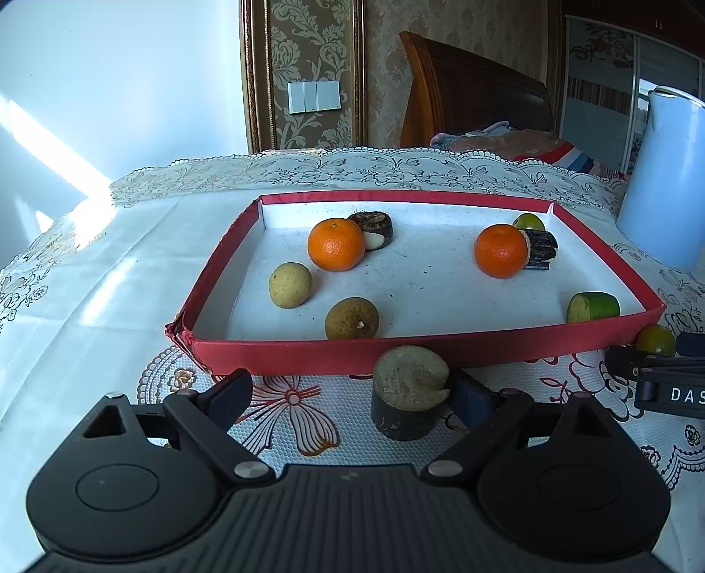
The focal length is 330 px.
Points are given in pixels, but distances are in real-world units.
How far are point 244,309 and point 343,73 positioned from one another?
0.903 m

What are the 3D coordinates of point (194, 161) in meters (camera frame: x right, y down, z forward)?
(-0.300, -0.257, 0.555)

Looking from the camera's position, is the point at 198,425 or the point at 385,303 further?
the point at 385,303

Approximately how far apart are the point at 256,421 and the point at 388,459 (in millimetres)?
66

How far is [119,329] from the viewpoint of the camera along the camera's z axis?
0.197m

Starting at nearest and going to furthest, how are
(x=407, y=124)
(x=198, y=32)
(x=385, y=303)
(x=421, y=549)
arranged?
(x=421, y=549) < (x=385, y=303) < (x=198, y=32) < (x=407, y=124)

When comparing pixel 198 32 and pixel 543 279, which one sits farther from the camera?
pixel 198 32

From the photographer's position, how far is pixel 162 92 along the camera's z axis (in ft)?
1.930

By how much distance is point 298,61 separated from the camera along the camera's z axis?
714 millimetres

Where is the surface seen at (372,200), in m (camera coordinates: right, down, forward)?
(0.023, -0.089, 0.304)

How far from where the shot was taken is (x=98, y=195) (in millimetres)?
476

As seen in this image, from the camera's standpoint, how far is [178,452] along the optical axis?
0.198 ft

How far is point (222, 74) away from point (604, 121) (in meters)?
3.491

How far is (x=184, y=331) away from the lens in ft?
0.484

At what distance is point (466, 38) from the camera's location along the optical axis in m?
1.139

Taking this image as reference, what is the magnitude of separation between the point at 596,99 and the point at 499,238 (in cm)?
358.9

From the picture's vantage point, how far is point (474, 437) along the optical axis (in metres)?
0.071

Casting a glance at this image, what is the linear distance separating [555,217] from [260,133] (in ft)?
2.349

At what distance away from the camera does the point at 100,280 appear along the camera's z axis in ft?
0.807

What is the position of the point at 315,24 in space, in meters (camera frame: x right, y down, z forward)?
(-0.090, -0.742, 0.678)

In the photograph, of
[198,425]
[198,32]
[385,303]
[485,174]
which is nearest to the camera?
[198,425]

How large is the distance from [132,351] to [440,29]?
1522 millimetres

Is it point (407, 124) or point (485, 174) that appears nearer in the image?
point (485, 174)
